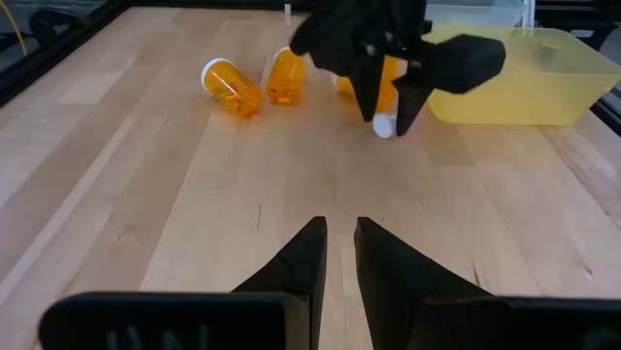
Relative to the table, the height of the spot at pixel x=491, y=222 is 0.0 inches.
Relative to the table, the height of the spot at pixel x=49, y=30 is 0.6 inches.
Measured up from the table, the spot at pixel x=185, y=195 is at 0.0 inches.
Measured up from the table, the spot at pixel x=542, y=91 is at 2.0 inches.
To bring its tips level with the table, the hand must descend 4.6 inches.
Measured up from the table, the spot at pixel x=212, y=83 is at 1.1 inches.
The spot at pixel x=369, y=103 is 1.1 inches above the table.
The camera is 8.2 inches above the table.
